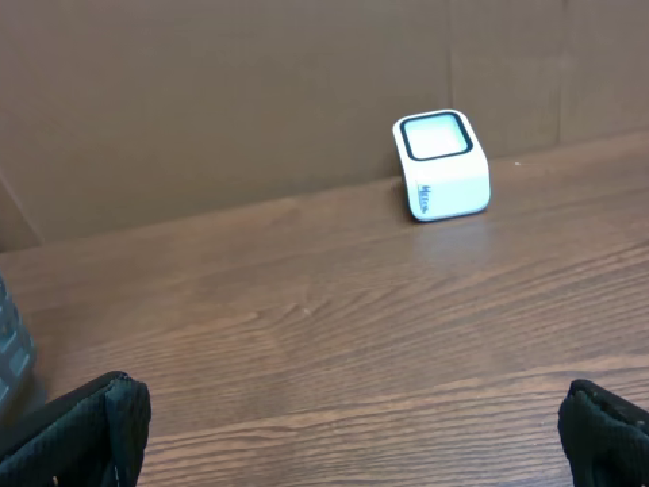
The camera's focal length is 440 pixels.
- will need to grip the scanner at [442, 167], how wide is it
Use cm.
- 9.1 cm
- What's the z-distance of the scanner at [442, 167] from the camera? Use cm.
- 47.2 cm
